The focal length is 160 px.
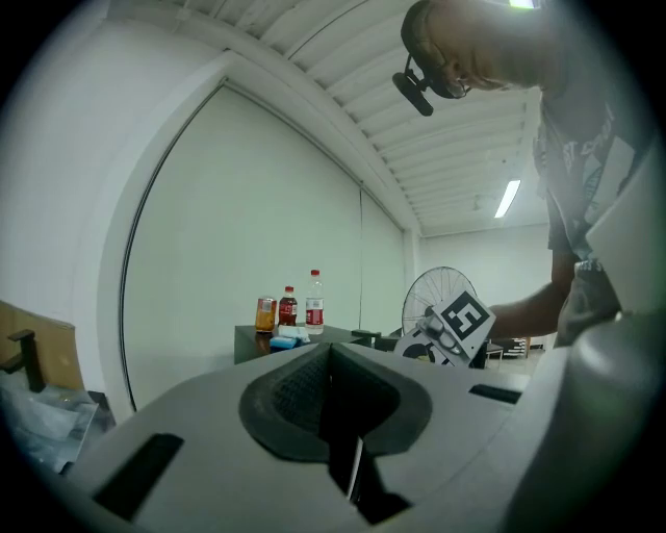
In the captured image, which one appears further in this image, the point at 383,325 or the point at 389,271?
the point at 389,271

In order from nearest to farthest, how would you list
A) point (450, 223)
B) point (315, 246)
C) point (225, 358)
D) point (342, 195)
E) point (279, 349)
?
1. point (279, 349)
2. point (225, 358)
3. point (315, 246)
4. point (342, 195)
5. point (450, 223)

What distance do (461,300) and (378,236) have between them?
2033 mm

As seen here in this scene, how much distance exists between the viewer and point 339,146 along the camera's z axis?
137.5cm

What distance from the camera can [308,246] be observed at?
1149 millimetres

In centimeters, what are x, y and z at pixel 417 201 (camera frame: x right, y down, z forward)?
(163.4, -123.2, 261.5)

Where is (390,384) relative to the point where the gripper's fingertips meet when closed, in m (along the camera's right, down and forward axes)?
(0.015, -0.008, -0.060)

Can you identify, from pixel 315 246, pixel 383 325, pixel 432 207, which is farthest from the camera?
pixel 432 207

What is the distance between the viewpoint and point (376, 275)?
1947 millimetres

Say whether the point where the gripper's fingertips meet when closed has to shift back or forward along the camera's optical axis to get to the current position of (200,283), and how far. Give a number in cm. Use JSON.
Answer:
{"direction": "forward", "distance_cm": 50.6}

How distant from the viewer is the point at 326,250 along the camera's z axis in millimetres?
1285

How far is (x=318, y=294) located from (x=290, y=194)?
841 millimetres

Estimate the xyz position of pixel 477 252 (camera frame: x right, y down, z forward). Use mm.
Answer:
(3325, -326, 2809)

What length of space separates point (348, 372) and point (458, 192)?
3282 mm

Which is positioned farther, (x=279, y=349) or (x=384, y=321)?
(x=384, y=321)

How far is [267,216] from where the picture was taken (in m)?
0.915

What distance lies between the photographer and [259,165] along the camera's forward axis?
875 millimetres

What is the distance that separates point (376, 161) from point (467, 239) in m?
3.020

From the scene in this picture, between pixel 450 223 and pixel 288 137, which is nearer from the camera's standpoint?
pixel 288 137

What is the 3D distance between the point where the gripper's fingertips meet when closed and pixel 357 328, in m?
1.571

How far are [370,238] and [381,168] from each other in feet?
3.152

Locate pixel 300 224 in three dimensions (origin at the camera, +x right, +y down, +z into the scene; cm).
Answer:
(-22.2, -30.7, 110.2)

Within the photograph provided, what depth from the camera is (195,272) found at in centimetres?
60.1

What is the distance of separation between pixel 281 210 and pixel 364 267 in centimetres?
110.1

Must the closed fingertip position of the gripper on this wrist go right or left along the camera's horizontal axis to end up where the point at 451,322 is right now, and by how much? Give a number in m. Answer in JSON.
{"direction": "right", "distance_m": 0.168}

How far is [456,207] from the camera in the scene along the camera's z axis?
253.3 cm

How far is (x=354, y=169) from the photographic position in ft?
5.515
